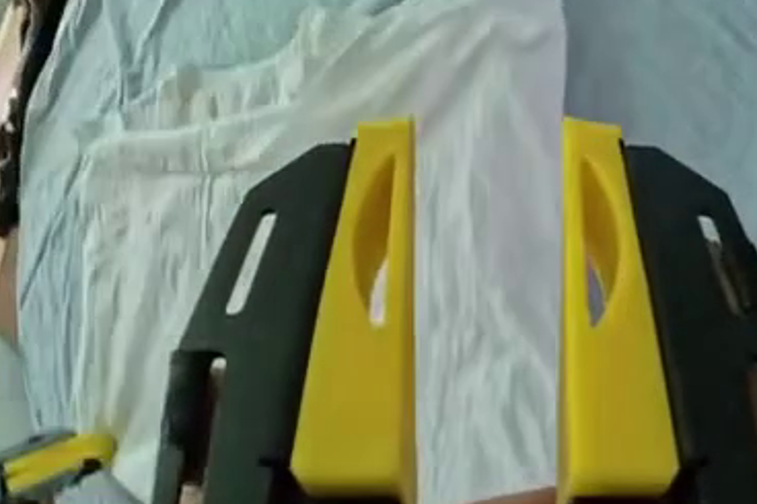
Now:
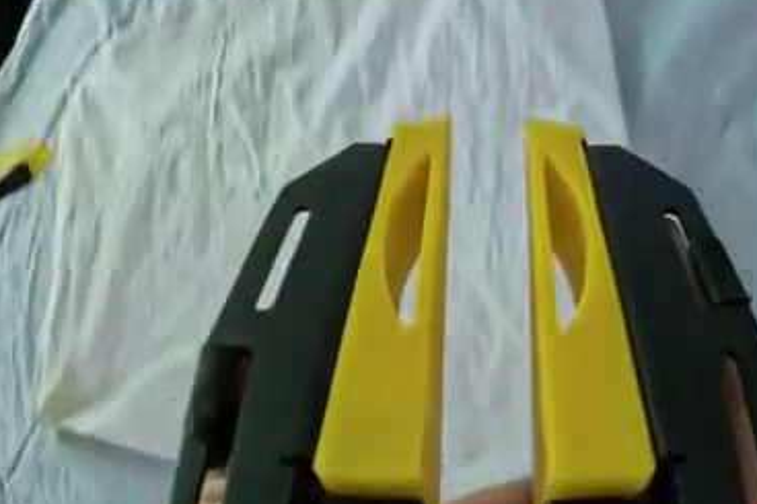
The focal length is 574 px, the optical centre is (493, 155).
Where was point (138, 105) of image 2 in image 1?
[145, 189]
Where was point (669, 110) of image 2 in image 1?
hidden
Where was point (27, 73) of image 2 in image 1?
[58, 95]
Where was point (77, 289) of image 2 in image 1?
[100, 357]
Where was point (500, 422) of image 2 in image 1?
out of view
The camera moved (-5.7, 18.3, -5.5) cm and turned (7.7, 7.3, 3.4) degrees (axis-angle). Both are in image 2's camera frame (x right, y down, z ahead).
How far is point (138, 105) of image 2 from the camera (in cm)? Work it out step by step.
Same point in image 1: (145, 189)
Lens distortion: too large to triangulate
Estimated depth ≈ 52.4 cm
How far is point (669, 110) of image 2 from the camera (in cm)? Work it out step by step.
Same point in image 1: hidden, so can't triangulate
Estimated depth ≈ 30.5 cm
